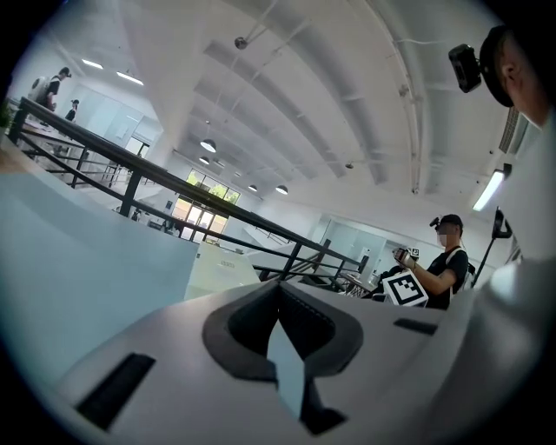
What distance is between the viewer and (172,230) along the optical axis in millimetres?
5508

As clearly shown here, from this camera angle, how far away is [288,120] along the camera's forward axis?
2862 mm

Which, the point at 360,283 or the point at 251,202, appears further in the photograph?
the point at 251,202

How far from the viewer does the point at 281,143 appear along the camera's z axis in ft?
12.874

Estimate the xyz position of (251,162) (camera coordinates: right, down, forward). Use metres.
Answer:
(-1.154, -2.504, 5.350)

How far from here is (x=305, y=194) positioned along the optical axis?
17.588 ft

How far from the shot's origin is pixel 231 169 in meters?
5.945

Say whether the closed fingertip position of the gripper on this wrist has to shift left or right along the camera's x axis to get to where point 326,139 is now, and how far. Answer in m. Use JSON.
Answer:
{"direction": "right", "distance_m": 1.304}

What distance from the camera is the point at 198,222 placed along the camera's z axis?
6.146 meters

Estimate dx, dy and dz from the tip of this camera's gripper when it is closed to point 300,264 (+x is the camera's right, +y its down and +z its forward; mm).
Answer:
(622, 1234, 3509)

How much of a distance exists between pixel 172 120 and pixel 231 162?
3050 mm

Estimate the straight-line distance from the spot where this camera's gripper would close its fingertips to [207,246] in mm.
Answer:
496

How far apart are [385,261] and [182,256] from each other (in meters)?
6.101

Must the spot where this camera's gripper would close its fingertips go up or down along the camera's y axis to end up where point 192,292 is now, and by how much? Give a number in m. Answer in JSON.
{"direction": "down", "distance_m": 0.115}

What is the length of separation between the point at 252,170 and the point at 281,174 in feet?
4.594

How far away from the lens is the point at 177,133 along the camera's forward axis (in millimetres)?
3645

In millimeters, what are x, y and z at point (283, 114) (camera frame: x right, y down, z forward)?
(132, -2554, 2667)

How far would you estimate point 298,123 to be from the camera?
2.926 m

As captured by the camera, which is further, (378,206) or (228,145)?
(228,145)

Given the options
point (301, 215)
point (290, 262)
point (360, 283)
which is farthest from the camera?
point (301, 215)

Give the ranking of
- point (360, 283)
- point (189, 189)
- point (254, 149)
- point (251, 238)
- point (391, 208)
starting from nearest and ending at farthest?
point (189, 189) < point (360, 283) < point (391, 208) < point (254, 149) < point (251, 238)

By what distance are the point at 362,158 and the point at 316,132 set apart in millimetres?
1439

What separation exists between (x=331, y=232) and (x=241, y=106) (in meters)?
5.930

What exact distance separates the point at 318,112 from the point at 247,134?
246.2cm

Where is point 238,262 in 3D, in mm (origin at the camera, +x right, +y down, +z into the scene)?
(-163, 174, 514)

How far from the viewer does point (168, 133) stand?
123.45 inches

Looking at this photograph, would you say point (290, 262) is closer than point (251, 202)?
Yes
